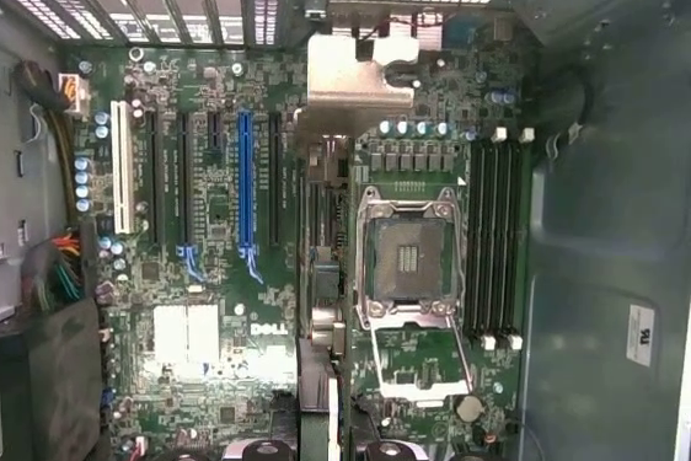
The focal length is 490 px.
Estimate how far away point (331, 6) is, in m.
0.297
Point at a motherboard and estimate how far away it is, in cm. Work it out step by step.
Pixel: (199, 328)
Edge pixels: (98, 253), (522, 240)
Size in the image = √((522 − 98)² + (253 − 240)²) = 424 px
True size ≈ 30.0 cm
Depth = focal length × true size ÷ size in the image = 490 × 30.0 ÷ 424 = 34.7 cm
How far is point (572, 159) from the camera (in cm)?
30.7
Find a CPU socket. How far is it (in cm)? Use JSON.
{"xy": [408, 256], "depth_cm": 34.8}
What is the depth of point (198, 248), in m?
0.337
